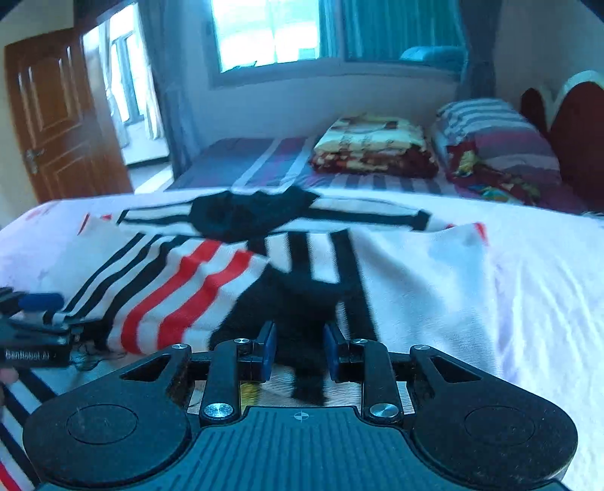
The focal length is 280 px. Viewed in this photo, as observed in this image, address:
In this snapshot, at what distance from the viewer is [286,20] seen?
4.138ft

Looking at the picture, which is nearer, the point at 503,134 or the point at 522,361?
the point at 522,361

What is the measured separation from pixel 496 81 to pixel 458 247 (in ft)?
5.582

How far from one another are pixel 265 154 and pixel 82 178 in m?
1.508

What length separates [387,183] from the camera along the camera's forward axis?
0.951 m

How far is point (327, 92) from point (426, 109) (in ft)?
1.933

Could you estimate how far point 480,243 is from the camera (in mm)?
206

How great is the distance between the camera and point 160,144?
2864mm

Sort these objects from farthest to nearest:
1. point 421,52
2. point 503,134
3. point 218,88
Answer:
point 218,88 > point 421,52 > point 503,134

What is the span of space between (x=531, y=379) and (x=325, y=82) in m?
1.704

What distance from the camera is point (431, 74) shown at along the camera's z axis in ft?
4.087

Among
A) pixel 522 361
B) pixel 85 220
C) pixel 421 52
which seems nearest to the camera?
pixel 522 361

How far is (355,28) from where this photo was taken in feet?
3.917

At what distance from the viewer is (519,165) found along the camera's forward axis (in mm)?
803

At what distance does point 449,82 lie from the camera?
1.232 metres

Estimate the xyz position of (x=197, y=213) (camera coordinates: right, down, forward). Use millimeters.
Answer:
(-124, -57, 310)

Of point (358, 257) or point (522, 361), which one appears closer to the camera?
point (522, 361)

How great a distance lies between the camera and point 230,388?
0.065m

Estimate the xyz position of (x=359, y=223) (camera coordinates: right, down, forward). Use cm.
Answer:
(5.2, -3.6, 25.6)

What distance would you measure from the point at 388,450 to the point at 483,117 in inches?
53.25

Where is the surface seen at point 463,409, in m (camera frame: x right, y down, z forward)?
(0.037, 0.034, 0.051)

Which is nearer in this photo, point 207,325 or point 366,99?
point 207,325

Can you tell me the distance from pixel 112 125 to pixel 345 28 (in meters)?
2.001
